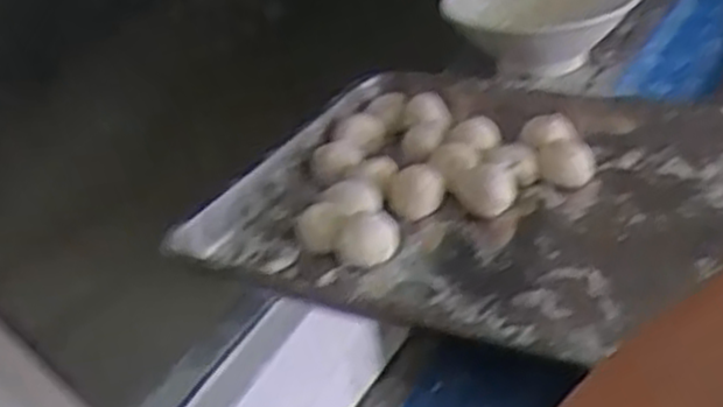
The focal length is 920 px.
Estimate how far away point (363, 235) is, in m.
0.795
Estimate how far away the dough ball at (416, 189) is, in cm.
85.6
